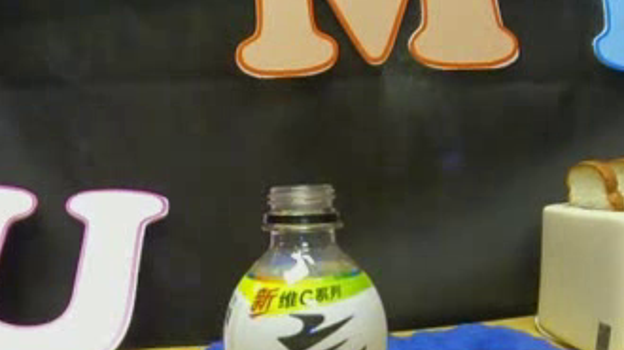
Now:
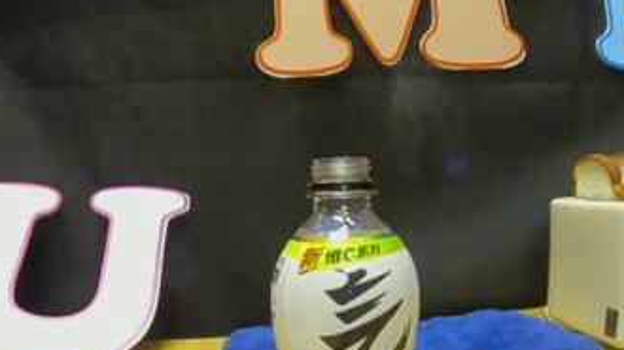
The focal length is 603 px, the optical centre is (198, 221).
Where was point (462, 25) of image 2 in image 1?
[452, 24]
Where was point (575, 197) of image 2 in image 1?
[569, 205]
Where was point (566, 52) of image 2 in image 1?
[561, 51]
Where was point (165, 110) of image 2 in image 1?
[143, 111]
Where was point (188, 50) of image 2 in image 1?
[166, 49]
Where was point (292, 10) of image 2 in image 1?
[274, 7]
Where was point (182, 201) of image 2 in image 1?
[160, 205]
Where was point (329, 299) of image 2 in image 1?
[282, 347]
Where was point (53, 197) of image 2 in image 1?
[29, 201]
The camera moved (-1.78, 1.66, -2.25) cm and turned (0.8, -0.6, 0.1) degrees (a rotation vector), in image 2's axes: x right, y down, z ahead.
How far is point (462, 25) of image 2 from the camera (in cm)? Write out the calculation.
Same point in image 1: (452, 24)
Lens distortion: too large to triangulate
Depth ≈ 69.5 cm
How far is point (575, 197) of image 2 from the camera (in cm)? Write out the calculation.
Same point in image 1: (569, 205)
Lens distortion: too large to triangulate
Depth ≈ 60.3 cm
